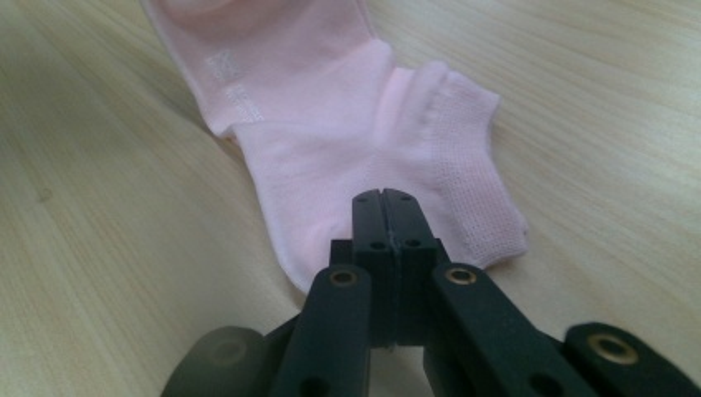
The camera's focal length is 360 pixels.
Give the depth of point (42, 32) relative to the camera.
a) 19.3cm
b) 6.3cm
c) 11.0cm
a
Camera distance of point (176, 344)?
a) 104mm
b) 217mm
a
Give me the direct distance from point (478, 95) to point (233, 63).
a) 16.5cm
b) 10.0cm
b
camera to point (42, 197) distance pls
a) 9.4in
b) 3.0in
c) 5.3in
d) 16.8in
c
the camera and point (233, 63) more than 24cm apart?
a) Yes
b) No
b
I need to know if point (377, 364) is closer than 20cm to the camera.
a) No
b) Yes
b
